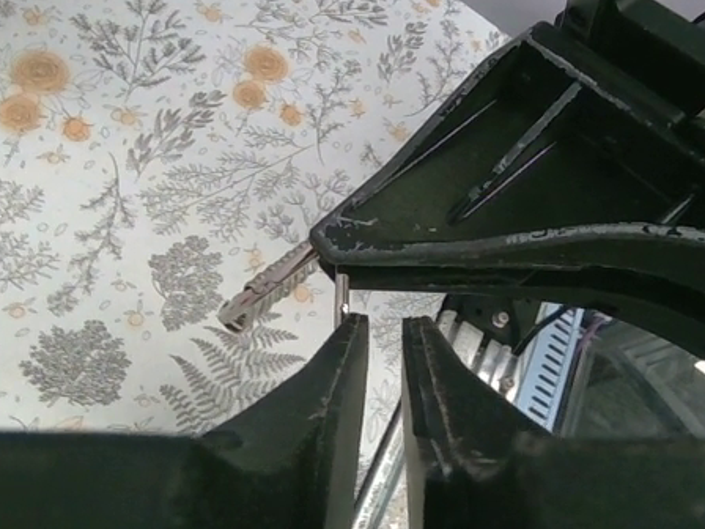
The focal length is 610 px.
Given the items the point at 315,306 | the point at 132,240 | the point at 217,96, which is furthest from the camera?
the point at 217,96

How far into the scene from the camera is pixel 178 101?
1.676ft

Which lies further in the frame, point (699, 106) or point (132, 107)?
point (132, 107)

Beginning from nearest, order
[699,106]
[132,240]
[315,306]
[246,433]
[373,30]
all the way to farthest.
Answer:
[246,433]
[699,106]
[132,240]
[315,306]
[373,30]

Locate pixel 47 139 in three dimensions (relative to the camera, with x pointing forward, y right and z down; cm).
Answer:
(46.0, -22.3, -9.2)

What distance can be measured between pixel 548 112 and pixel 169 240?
1.189ft

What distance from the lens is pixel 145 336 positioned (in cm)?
43.2

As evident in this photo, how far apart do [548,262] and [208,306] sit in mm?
343

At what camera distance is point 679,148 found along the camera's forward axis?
0.453ft

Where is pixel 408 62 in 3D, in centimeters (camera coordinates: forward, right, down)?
(62.3, 5.8, -20.8)

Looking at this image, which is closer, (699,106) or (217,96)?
(699,106)

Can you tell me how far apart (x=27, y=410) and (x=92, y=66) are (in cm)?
26.8

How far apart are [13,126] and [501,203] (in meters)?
0.420

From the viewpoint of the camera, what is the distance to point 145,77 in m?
0.509

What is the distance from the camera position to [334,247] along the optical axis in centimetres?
15.7

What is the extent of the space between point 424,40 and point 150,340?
0.420 m

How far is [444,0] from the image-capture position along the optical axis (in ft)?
2.232

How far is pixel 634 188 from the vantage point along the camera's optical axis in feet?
0.495

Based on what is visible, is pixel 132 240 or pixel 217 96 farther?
pixel 217 96

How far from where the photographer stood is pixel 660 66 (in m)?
0.146

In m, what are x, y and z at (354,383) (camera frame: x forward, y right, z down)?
(0.111, 0.001, 0.021)

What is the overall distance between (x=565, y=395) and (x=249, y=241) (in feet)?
1.001

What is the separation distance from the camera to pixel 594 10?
0.481 ft
